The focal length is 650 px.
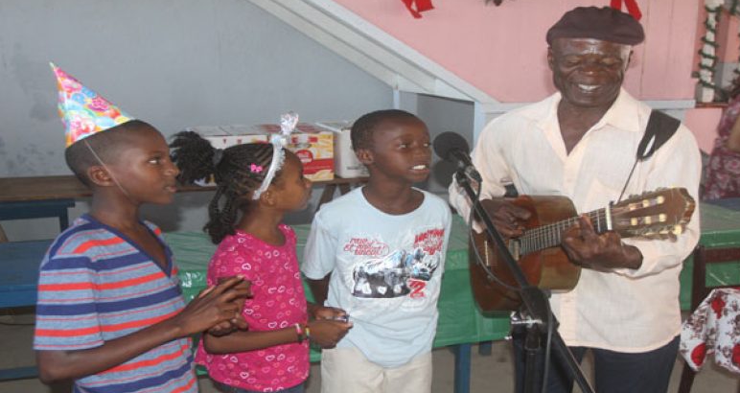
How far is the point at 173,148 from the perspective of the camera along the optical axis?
2.05 meters

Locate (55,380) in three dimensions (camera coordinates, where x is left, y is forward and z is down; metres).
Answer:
(0.72, 1.49, 0.42)

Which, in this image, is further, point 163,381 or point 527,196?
point 527,196

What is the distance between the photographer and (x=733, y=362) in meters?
2.61

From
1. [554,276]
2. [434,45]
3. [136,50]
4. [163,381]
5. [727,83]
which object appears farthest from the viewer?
[727,83]

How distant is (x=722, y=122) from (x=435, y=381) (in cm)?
220

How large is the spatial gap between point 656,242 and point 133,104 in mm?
4569

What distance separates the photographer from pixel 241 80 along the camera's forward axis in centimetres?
548

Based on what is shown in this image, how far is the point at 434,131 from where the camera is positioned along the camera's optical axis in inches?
206

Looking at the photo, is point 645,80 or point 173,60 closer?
point 645,80

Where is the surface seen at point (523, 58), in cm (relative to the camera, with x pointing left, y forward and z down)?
(-99, 421, -89)

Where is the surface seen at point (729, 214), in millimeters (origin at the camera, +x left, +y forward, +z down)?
(-1867, 3393, 92)

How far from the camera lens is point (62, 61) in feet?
16.6

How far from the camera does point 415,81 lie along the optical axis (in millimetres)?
4831

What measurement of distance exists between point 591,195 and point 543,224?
16 centimetres

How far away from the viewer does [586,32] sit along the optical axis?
1740 millimetres

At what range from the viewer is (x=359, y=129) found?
2.13 m

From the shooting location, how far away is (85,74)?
5.11 metres

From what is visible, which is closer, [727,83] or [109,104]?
[109,104]

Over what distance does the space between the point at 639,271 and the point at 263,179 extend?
106 cm

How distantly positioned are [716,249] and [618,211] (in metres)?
1.47

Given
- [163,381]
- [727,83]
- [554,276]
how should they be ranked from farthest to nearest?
[727,83]
[554,276]
[163,381]

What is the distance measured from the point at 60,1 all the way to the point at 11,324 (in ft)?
8.01
